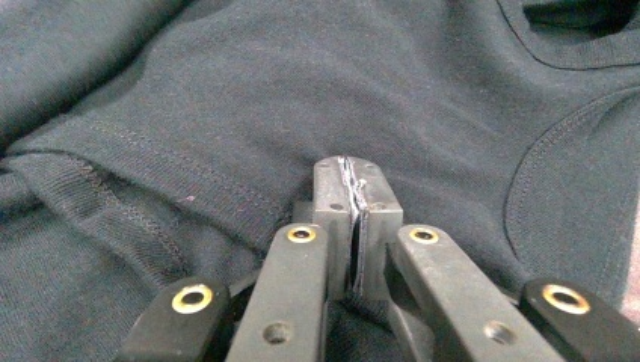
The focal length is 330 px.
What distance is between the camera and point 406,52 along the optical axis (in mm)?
164

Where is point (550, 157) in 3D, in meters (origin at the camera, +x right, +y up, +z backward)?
(0.101, 0.010, -0.142)

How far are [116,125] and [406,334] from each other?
0.131 m

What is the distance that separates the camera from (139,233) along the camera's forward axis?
0.112m

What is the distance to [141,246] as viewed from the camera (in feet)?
0.364

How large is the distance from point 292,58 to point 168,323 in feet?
0.412

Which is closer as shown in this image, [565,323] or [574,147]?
[565,323]

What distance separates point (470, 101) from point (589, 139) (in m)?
0.055

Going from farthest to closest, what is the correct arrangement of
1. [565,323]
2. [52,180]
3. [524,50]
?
[524,50] → [52,180] → [565,323]

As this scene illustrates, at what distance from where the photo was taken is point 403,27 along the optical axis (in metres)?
0.169

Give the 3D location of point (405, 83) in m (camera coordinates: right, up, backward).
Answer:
(0.040, 0.046, -0.155)

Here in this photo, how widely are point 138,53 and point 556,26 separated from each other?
0.222 meters

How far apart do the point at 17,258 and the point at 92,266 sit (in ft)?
0.076

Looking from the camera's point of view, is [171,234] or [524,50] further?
[524,50]

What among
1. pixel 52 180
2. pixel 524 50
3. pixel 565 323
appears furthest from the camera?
pixel 524 50

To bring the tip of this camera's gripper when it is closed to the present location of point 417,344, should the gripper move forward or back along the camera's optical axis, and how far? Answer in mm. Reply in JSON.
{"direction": "back", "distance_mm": 44}

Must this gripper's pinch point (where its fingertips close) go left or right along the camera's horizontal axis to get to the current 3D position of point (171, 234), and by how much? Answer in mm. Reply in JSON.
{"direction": "left", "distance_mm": 62}

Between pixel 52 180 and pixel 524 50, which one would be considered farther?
pixel 524 50

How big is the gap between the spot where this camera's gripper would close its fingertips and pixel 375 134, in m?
0.039

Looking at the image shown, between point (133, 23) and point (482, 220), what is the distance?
0.179m

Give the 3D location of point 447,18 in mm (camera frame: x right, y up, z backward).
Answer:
(67, 86, -172)

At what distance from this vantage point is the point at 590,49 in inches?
6.69

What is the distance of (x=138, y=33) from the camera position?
0.511ft

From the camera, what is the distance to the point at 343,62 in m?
0.153

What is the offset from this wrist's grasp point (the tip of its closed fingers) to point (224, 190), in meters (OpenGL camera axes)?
(-0.046, -0.002, -0.011)

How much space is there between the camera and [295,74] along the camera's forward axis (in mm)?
145

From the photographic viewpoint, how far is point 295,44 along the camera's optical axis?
6.09 inches
